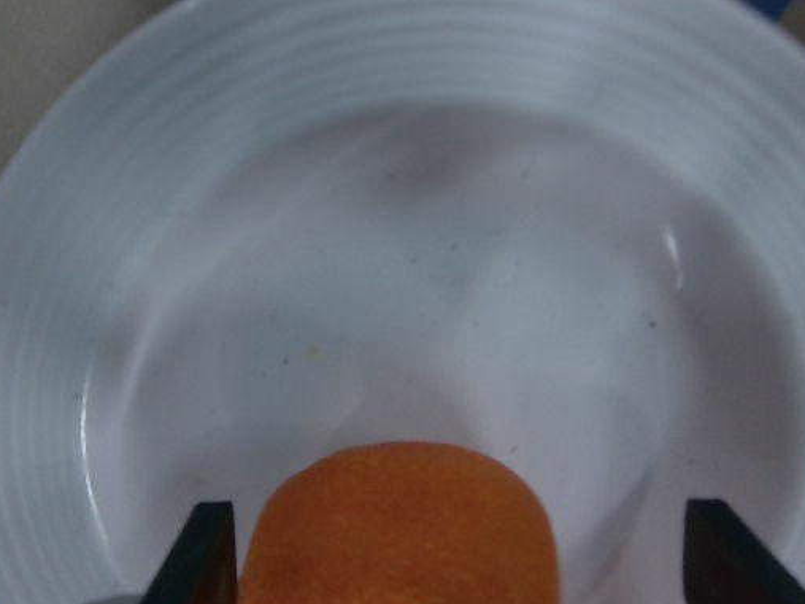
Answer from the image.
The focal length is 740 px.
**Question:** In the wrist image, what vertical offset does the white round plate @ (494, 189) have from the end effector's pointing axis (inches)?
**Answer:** up: 2.8

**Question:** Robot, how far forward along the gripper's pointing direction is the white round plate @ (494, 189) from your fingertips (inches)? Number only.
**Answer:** 0.5

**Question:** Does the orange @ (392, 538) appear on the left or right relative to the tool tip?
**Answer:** left

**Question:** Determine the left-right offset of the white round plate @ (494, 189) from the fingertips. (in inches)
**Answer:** right: 0.4

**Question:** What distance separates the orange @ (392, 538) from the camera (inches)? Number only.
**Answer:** 5.9

